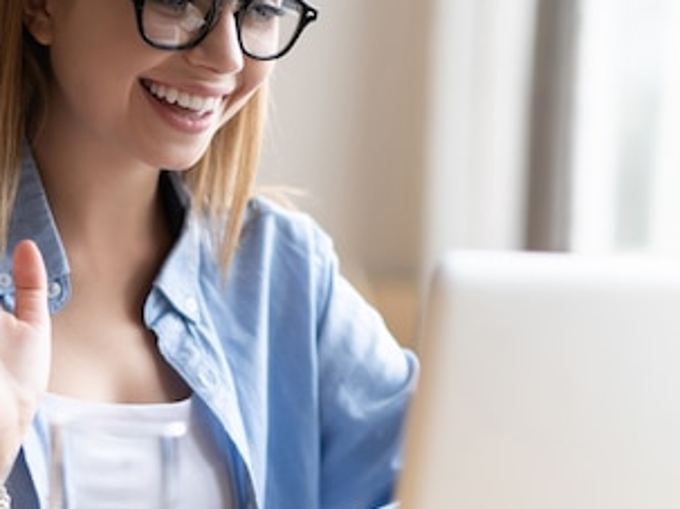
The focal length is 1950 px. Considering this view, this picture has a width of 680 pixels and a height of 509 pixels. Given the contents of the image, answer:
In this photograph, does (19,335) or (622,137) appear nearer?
(19,335)

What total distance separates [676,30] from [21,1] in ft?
6.83

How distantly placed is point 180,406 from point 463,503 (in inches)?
27.1

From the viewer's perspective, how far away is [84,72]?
4.97 feet

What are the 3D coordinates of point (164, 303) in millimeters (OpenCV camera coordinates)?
(-140, 39, 1554)

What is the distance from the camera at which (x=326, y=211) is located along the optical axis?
4.88 m

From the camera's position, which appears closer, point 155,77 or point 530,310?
point 530,310

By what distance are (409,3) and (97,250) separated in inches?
130

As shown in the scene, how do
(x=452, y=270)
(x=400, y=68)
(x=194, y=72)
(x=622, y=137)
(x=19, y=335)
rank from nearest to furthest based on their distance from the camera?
1. (x=452, y=270)
2. (x=19, y=335)
3. (x=194, y=72)
4. (x=622, y=137)
5. (x=400, y=68)

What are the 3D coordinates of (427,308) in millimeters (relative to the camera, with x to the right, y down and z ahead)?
(37, 23, 830)

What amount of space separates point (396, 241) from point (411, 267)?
0.09 metres

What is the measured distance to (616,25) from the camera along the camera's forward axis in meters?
3.72

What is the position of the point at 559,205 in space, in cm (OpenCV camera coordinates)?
(43, -10, 382)

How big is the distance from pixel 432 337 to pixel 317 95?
13.3 ft

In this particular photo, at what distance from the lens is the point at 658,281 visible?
0.90m

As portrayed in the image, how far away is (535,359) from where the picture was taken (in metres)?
0.86

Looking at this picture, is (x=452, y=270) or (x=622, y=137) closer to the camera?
(x=452, y=270)

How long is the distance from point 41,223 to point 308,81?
336 cm

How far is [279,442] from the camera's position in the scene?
5.32 feet

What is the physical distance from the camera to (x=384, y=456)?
163 cm

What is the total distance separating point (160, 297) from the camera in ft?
5.09

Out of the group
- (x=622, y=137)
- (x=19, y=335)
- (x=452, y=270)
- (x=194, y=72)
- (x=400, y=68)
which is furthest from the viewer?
(x=400, y=68)

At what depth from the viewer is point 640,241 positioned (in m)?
3.67
